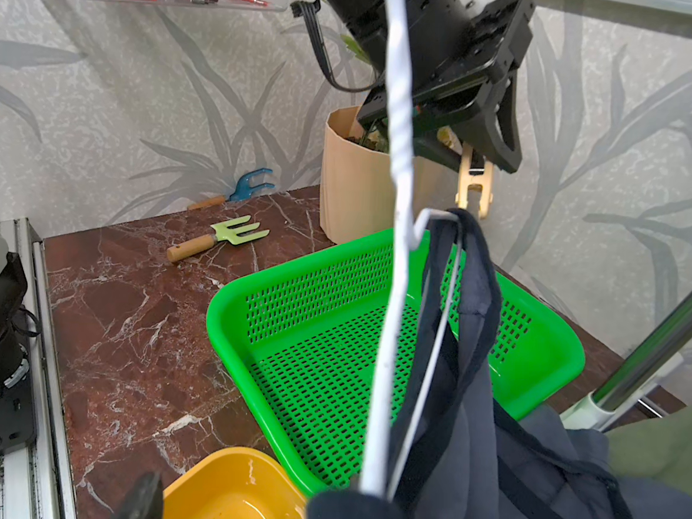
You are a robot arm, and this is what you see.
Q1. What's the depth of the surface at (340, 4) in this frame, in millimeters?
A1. 239 millimeters

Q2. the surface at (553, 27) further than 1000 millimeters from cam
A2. no

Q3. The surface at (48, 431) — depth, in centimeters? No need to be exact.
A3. 36 centimeters

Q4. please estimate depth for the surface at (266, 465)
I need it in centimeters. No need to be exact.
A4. 33 centimeters

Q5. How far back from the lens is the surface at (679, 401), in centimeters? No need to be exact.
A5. 62 centimeters

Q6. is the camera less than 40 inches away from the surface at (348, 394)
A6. yes

